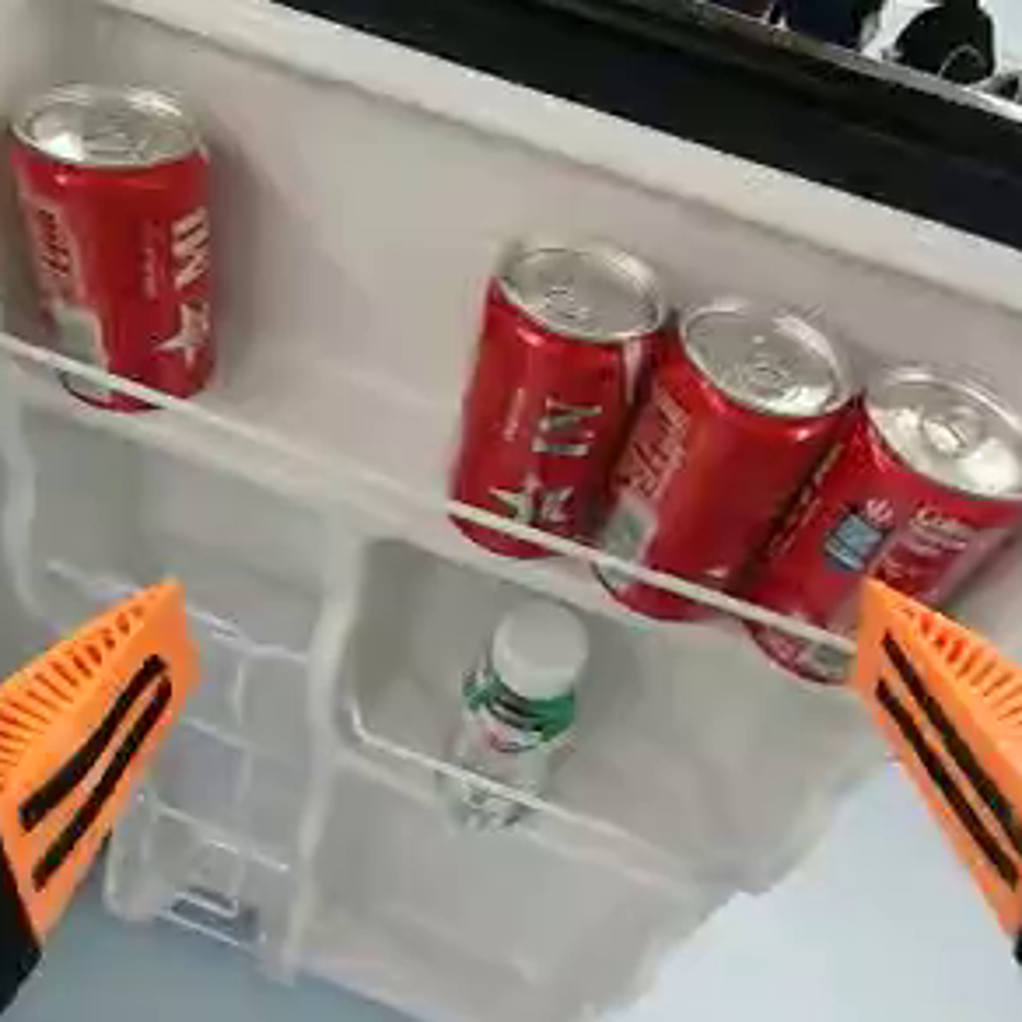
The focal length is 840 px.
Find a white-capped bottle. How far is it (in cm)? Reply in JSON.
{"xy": [519, 687], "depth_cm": 35.7}
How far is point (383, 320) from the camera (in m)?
0.321
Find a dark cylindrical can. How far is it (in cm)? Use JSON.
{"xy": [575, 309], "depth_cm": 25.0}
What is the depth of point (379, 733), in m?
0.418
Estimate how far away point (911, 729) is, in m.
0.159
